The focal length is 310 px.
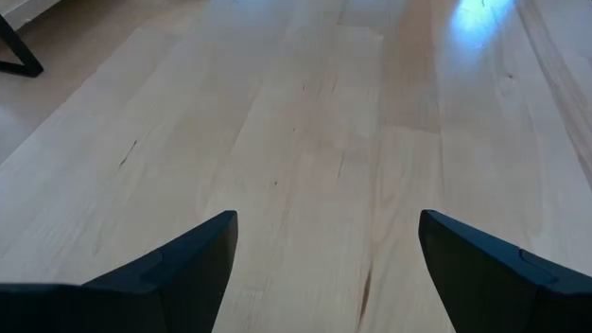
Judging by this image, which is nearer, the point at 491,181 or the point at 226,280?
the point at 226,280

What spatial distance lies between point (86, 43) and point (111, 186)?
170mm

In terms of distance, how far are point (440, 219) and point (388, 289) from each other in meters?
0.07

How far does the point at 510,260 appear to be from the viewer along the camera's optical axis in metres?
0.07

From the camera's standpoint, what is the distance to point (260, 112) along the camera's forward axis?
22.8 cm

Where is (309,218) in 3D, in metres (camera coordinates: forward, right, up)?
(0.177, 0.008, -0.030)

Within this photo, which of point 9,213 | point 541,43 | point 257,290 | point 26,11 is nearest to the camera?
point 257,290

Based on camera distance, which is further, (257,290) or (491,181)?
(491,181)

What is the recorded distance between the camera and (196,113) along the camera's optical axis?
0.23 m

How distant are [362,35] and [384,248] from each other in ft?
0.70

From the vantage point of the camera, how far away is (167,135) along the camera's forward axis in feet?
0.69

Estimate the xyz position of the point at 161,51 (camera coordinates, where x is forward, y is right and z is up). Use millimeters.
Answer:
(270, -119, 101)

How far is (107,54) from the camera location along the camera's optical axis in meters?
0.27

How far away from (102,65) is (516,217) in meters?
0.33

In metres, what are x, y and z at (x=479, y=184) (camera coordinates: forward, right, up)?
(0.195, 0.118, -0.012)

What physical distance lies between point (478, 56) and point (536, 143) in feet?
0.35

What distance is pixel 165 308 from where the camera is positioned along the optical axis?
0.06m

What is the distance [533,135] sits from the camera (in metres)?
0.22

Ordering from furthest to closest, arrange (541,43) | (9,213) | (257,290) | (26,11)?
(541,43) > (26,11) > (9,213) > (257,290)

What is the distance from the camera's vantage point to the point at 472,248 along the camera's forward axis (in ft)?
0.25

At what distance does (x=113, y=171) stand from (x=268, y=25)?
199 mm

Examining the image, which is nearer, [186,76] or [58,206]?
[58,206]

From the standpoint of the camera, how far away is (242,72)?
25.5 cm
